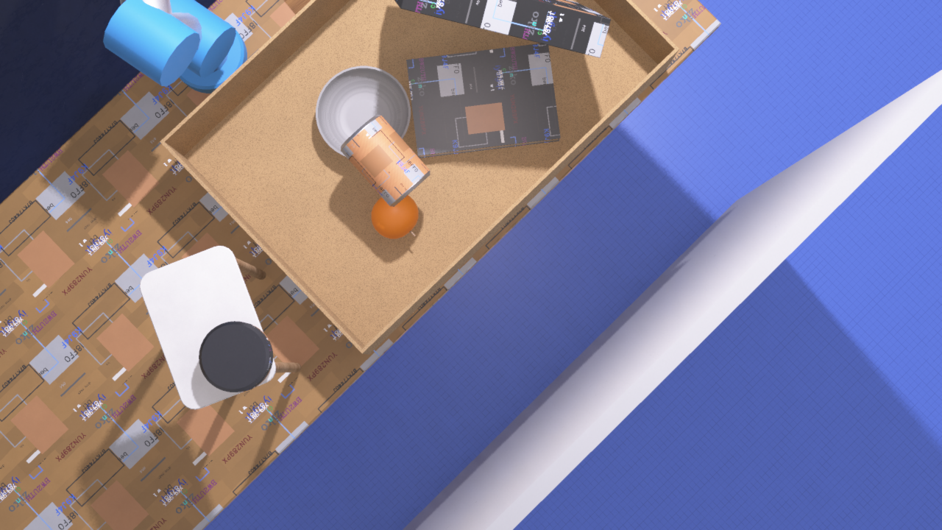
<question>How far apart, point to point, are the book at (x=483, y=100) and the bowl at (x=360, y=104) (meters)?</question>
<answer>~0.18 meters</answer>
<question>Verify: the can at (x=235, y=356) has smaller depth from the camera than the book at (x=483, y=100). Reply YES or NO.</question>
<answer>YES</answer>
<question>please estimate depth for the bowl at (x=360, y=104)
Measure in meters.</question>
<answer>~1.86 meters</answer>
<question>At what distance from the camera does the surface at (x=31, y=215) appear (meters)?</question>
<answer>~1.85 meters</answer>
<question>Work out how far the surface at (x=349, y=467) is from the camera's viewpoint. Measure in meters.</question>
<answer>~2.57 meters</answer>
